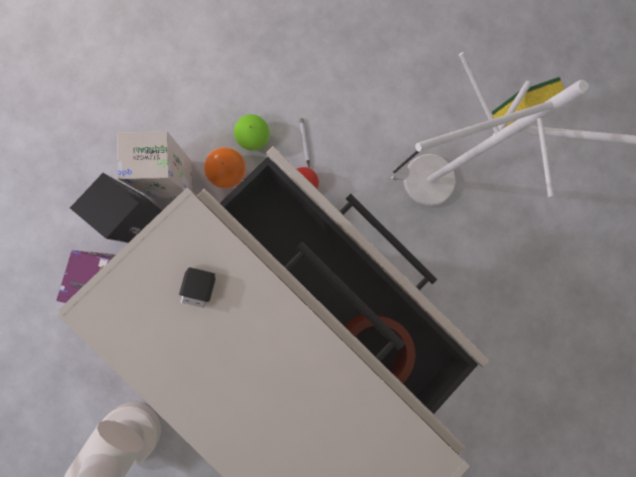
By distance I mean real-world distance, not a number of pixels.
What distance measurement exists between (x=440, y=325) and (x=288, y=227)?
0.24 meters

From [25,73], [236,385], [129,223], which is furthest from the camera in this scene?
[25,73]

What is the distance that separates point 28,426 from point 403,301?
0.74 metres

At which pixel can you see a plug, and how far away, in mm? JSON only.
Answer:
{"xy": [197, 287], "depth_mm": 438}

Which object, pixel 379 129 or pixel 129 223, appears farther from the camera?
pixel 379 129

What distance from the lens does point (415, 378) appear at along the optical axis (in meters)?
0.63

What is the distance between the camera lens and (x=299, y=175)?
563 mm

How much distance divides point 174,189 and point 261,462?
0.51m

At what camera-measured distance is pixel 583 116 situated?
38.04 inches

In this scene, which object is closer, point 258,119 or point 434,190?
point 258,119

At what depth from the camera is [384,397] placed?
0.46 meters

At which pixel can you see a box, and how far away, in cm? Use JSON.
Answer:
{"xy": [153, 164], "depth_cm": 69.6}

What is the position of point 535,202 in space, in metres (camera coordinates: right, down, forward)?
(0.458, -0.076, 0.943)

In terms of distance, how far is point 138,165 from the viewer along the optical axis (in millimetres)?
694

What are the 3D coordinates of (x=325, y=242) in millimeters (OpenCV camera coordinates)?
(11, 6, 633)

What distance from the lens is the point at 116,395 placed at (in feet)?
2.78

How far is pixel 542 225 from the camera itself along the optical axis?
3.086 feet

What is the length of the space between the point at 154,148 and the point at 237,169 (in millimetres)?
170

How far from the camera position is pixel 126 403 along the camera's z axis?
83.5cm
